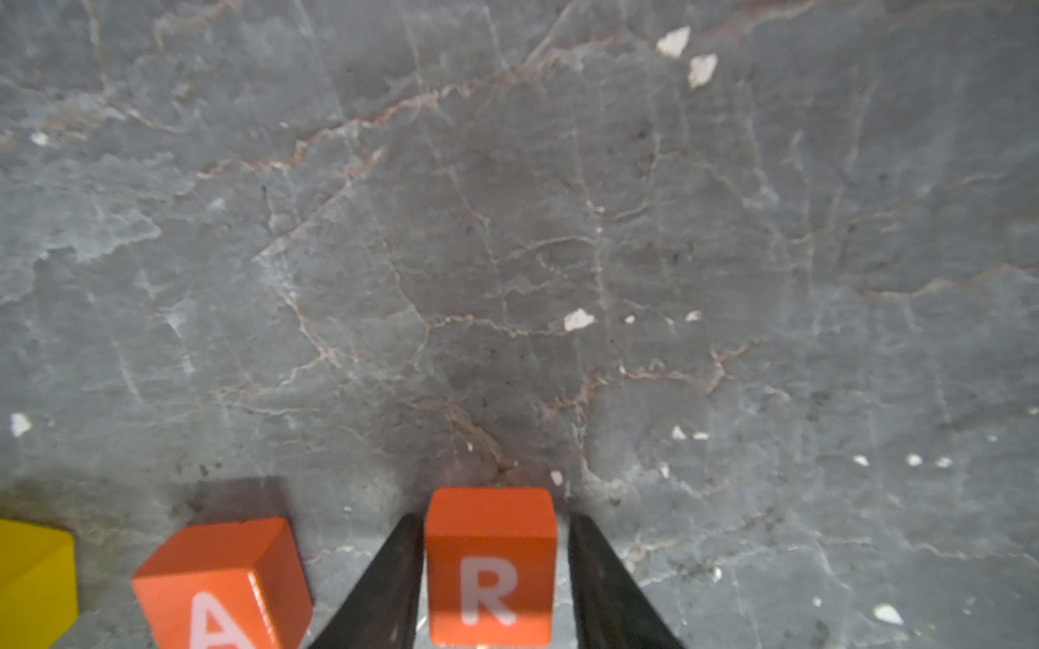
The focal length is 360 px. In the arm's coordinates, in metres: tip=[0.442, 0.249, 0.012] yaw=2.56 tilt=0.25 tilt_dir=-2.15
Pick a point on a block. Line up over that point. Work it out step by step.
Block: at (492, 530)
Spot straight below the gripper: (503, 531)
Offset right in the image ≈ -0.003 m
Offset up in the image ≈ 0.011 m
Image right, in the arm's axes = (cos(yaw), sin(yaw)) = (cos(2.56), sin(2.56)) = (-0.836, 0.549)
Image up, in the arm's axes = (-sin(yaw), cos(yaw)) = (-0.549, -0.836)
Move = offset right · image right + offset up · image up = -0.003 · (-0.836, 0.549) + 0.011 · (-0.549, -0.836) = (-0.004, -0.011) m
Goal = tip + move = (0.442, 0.249) + (-0.004, -0.011) = (0.438, 0.238) m
Length of the move = √((-0.004)² + (-0.011)²) = 0.012 m
Lined up before moving (within 0.02 m)? 0.012 < 0.02, so yes
